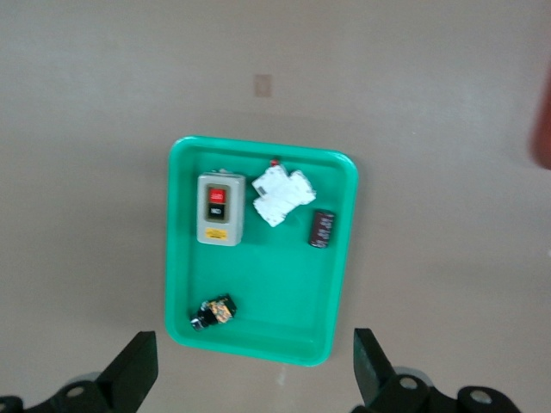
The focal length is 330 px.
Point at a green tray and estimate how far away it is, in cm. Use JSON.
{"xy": [257, 335], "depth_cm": 53.8}
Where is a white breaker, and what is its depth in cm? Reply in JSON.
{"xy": [280, 194], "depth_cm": 45.1}
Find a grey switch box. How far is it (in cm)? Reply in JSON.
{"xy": [219, 210], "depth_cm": 44.9}
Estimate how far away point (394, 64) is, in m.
0.431
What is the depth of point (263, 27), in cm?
44.0
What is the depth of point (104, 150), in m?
0.506
